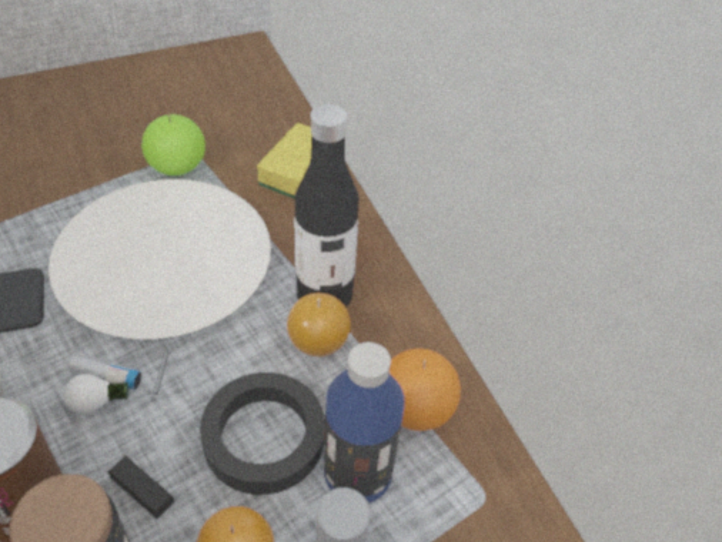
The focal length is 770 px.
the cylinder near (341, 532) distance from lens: 0.557 metres
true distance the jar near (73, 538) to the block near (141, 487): 0.148 metres
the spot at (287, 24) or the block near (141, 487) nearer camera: The block near (141, 487)
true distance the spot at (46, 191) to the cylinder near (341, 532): 0.564 metres
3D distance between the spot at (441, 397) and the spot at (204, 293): 0.279 metres
